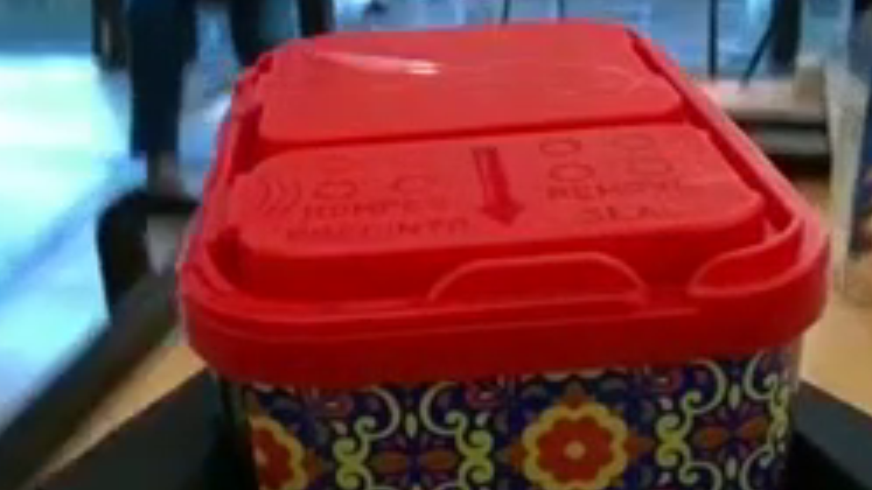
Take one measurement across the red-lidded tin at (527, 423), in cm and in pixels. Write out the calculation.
Real size ≈ 3.9 cm
Edges: (243, 423), (789, 423)
Size in pixels = 789 - 243 = 546 px
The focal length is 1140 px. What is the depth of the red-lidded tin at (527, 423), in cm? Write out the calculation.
Depth = focal length × real size / size in pixels = 1140 × 3.9 / 546 = 8.1 cm
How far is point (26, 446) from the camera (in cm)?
43.6
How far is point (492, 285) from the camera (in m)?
0.08
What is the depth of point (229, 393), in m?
0.08
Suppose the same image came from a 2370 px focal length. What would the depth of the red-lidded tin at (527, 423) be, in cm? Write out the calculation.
Depth = focal length × real size / size in pixels = 2370 × 3.9 / 546 = 16.9 cm
